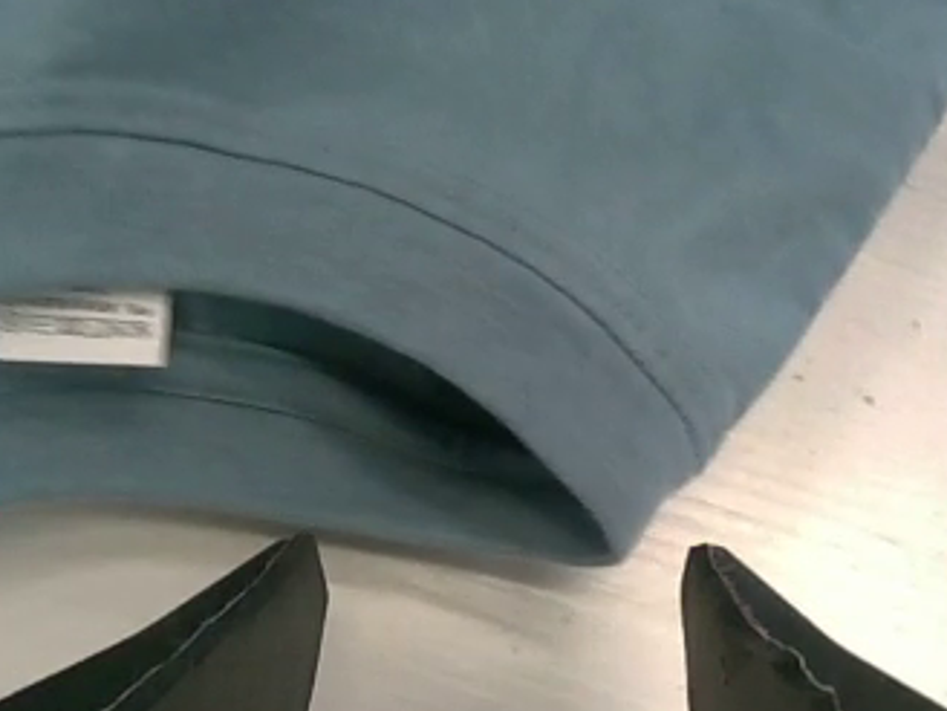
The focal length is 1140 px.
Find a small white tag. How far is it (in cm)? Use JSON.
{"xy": [67, 328], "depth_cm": 15.9}
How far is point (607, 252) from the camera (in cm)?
16.7
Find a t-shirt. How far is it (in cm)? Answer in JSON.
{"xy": [498, 76], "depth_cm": 16.9}
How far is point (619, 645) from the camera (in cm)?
19.9
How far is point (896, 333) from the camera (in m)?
0.213
